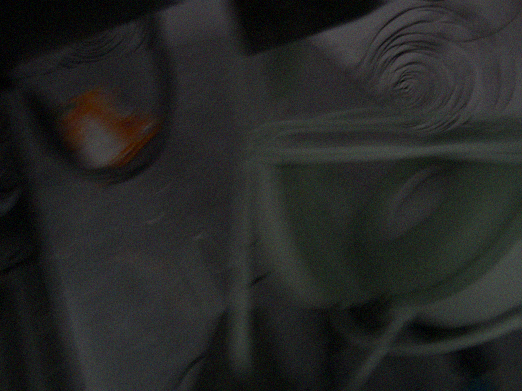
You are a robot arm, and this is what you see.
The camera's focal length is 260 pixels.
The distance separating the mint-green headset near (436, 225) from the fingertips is 10.5 cm.
